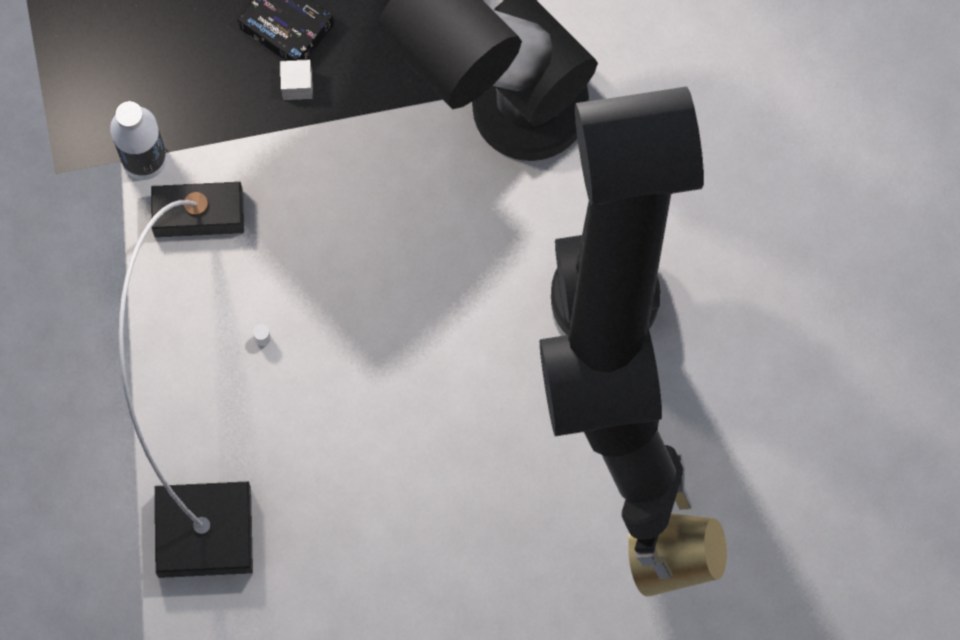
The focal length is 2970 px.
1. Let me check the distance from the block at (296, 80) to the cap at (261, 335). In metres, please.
0.32 m
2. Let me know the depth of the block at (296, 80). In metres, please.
3.53 m
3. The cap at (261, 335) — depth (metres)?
3.45 m
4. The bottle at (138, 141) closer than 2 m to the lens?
no
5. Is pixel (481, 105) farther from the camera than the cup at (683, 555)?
yes
